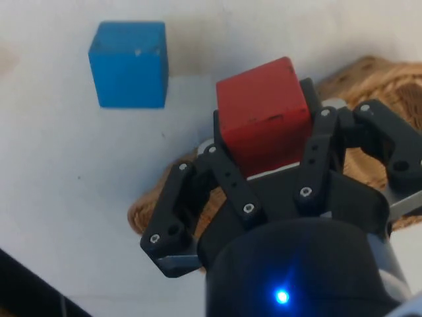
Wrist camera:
Out of the point at 84,253 and the point at 171,92, which one is the farther away?
=> point at 84,253
In this image, which is closer: the point at 119,172 or the point at 29,246?
=> point at 119,172
Based on this photo, what's the distance between the point at 84,253 and the point at 171,163 (centimeters)? Round it. Leave out the unit.
=> 22
In this image, is the point at 171,163 over 20 cm away from the camera?
=> Yep.
